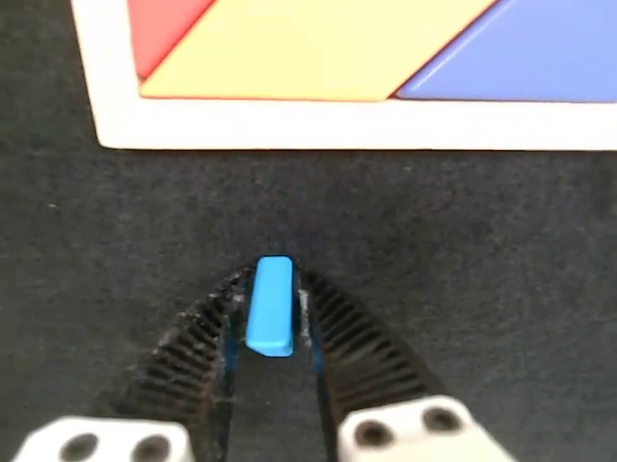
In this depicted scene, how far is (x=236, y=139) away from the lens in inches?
3.88

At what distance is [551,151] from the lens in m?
0.11

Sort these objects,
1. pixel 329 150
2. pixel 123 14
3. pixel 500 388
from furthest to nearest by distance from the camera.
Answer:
pixel 500 388 > pixel 329 150 > pixel 123 14

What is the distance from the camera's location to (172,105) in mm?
94

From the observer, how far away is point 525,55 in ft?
0.32

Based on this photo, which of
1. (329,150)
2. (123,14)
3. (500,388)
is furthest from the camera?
(500,388)

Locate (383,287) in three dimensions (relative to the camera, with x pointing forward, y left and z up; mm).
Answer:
(128, -24, -19)

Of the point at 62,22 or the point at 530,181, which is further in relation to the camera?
the point at 530,181

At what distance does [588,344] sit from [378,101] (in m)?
0.12

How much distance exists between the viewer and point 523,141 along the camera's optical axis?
10.7cm

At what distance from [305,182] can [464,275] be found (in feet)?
0.19

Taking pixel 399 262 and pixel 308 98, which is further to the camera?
pixel 399 262

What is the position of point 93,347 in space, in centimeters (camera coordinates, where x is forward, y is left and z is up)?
(12.7, 6.1, -3.6)

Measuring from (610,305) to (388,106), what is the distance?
0.349 ft

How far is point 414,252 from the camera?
0.12m

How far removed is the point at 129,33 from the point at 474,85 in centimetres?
7.4

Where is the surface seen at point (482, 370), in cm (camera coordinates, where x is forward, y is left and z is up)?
(15.1, -6.2, -5.0)

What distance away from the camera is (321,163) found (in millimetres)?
107

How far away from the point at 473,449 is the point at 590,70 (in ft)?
0.28

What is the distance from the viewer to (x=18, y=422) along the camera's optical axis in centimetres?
13.9

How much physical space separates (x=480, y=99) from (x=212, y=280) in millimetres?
82

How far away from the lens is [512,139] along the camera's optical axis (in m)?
0.11

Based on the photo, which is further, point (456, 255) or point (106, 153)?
point (456, 255)
